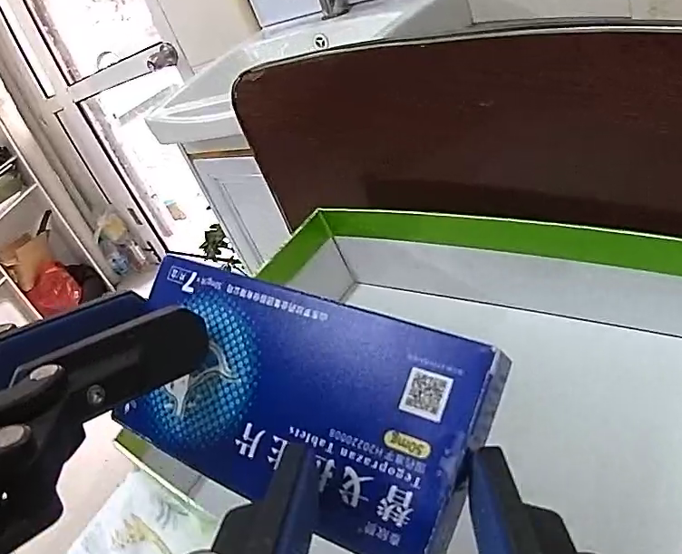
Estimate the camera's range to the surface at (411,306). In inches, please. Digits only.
13.9
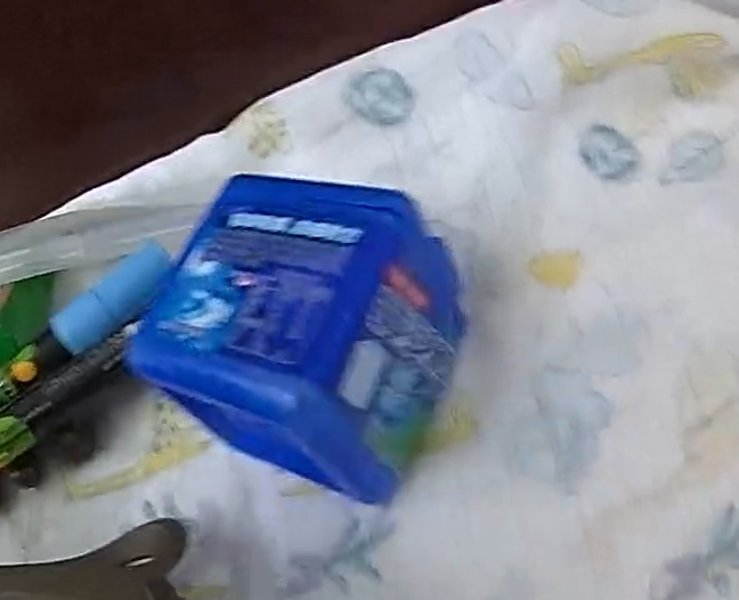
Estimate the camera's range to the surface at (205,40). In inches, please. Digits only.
8.3
